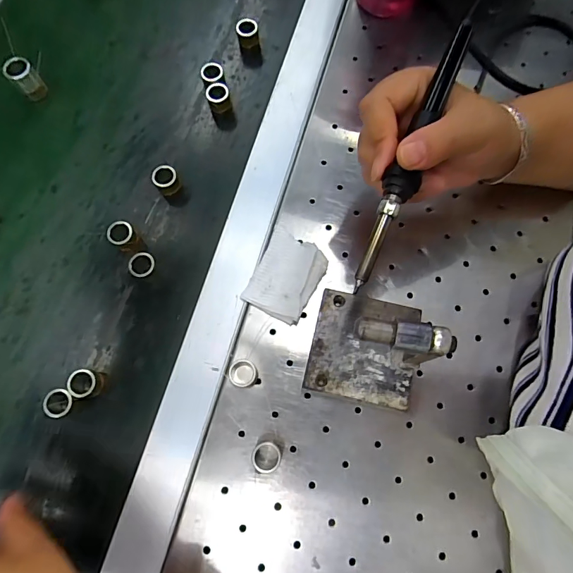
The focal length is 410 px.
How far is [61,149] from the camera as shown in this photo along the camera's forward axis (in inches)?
15.22

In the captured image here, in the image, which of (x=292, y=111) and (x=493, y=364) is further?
(x=292, y=111)

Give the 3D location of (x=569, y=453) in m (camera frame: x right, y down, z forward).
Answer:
(0.131, 0.077, 0.185)

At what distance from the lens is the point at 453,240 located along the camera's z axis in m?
0.35

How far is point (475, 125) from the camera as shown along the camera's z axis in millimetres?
237

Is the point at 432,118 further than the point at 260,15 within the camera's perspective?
No

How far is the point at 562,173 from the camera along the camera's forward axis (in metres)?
0.32

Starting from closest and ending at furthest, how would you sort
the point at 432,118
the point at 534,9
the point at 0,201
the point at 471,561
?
1. the point at 432,118
2. the point at 471,561
3. the point at 0,201
4. the point at 534,9

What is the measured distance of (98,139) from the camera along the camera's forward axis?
387mm

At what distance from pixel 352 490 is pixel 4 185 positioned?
390mm

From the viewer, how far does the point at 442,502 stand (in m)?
0.29

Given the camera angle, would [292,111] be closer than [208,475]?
No

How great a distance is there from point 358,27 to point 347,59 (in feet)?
0.14

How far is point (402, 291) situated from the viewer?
0.34 meters

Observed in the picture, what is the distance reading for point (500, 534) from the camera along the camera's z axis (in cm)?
28.2

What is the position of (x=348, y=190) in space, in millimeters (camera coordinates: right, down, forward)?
(55, -84, 362)

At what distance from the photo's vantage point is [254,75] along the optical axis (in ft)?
1.34

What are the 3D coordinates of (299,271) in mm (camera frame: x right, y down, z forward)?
(10, -12, 333)

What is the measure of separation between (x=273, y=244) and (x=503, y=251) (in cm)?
19.5

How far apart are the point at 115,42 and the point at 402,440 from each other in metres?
0.46

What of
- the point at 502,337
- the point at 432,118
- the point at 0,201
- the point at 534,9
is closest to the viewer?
the point at 432,118

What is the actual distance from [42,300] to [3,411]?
8.9 centimetres

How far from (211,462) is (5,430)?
0.523 feet
